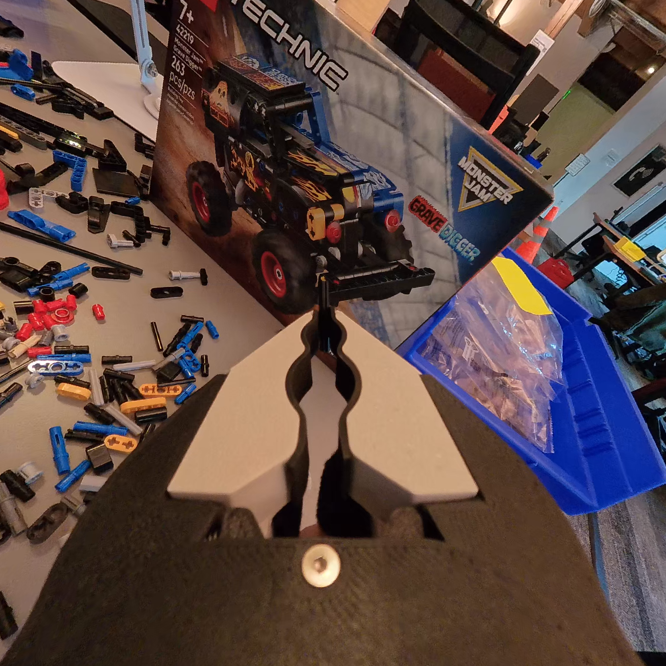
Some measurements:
3D dist the black beam assembly @ (378, 282) to the blue bin @ (587, 437) = 27 cm
real distance the point at (628, 285) to the point at (61, 386) = 455 cm
farther target (the point at (258, 147), the blue bin @ (587, 437)) = The blue bin @ (587, 437)
